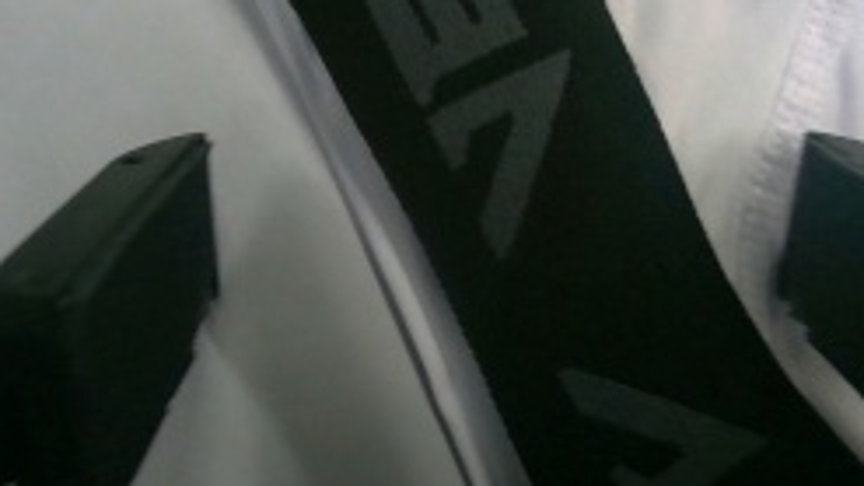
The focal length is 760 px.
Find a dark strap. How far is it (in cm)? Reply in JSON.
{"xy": [680, 456], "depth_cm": 7.9}
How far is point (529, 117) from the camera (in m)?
0.087
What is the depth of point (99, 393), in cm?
6.2
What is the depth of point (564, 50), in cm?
9.0
